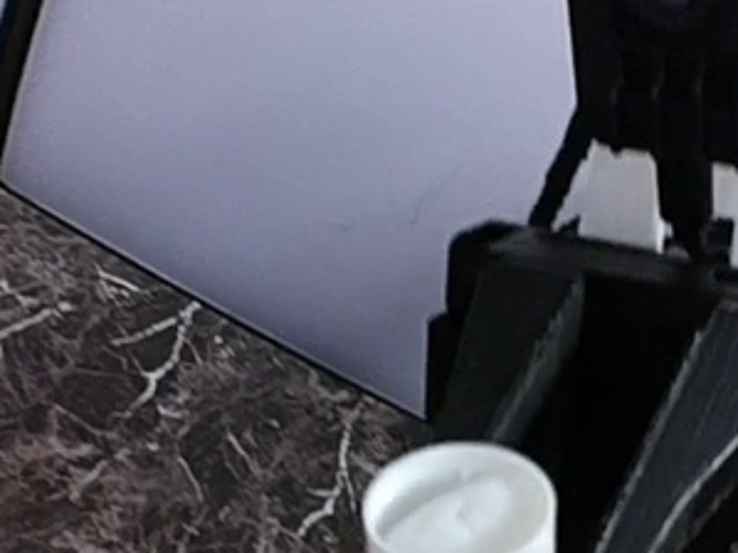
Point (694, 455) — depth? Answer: That's 11.3 centimetres.
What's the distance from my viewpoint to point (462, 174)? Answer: That's 73.0 centimetres.
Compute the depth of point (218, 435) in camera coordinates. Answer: Estimated at 62.2 centimetres.
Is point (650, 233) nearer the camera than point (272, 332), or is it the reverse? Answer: Point (650, 233), it seems.
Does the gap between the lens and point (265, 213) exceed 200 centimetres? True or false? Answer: false
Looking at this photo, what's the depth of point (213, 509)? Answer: Roughly 55.5 centimetres from the viewpoint.
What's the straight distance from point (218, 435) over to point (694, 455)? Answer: Roughly 54.2 centimetres.
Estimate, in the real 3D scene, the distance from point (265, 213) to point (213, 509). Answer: Best guess: 32.7 centimetres.
